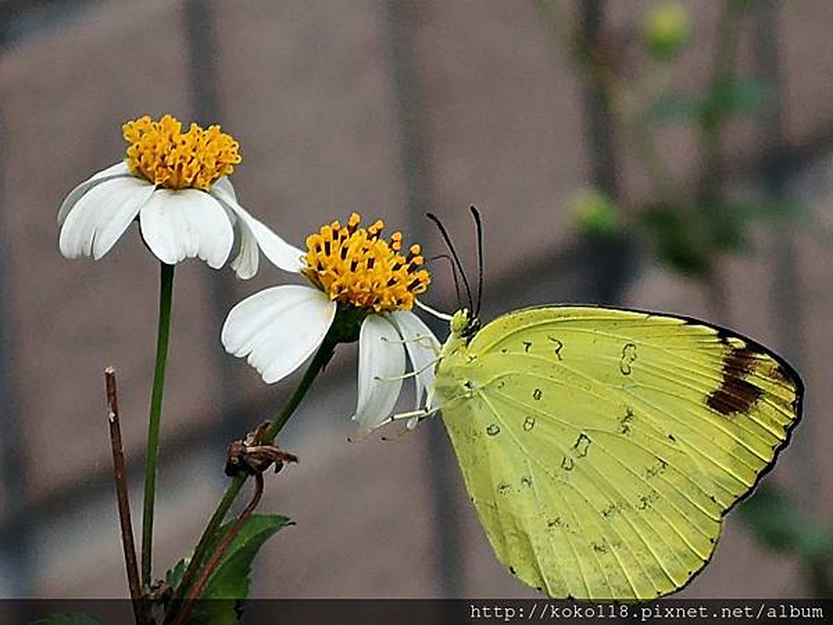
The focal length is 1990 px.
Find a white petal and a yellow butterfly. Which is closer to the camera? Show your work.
White petal: pixel (378, 372), depth: about 13.9 cm
Yellow butterfly: pixel (608, 440), depth: about 16.3 cm
Comparison: 13.9 < 16.3
Closer to the camera: white petal
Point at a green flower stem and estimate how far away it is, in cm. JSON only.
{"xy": [156, 418], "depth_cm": 12.8}
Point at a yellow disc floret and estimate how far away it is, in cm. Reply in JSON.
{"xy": [364, 267], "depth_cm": 14.3}
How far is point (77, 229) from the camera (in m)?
0.136
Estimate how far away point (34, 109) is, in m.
0.234
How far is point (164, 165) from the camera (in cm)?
14.1
